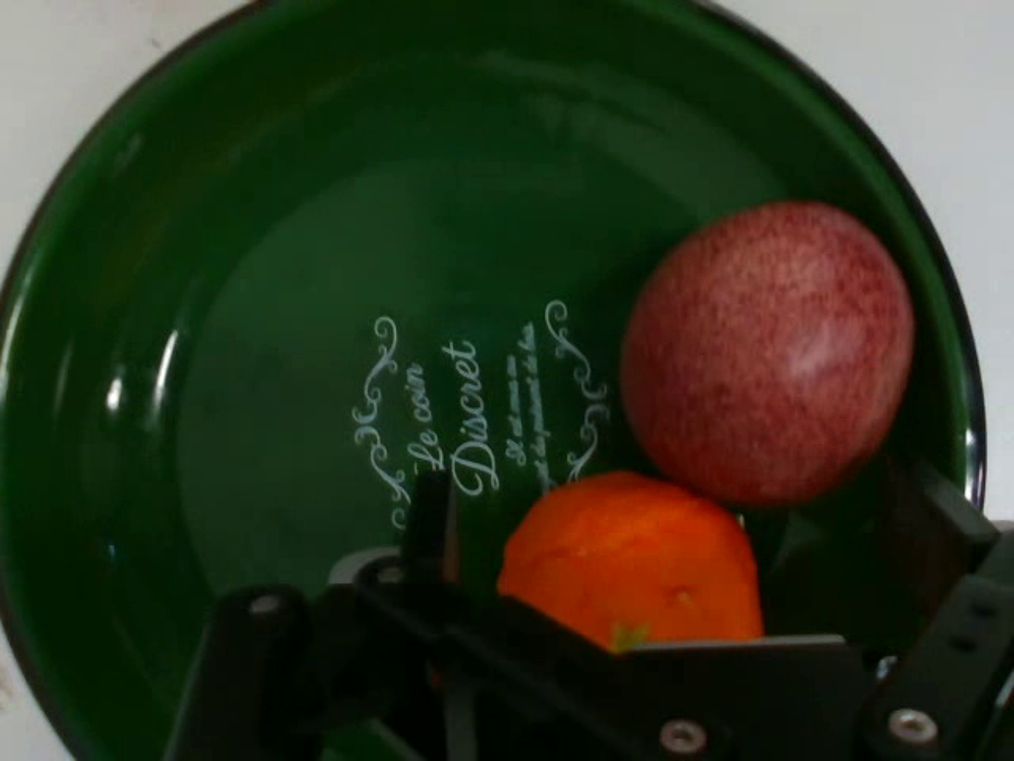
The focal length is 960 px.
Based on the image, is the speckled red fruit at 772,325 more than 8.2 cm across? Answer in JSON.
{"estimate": false}

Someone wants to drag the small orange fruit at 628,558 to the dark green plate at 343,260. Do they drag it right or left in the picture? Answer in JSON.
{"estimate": "left"}

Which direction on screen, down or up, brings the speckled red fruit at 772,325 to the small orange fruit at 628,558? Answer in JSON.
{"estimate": "down"}

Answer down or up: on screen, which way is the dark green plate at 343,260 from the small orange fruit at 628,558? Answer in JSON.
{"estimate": "up"}

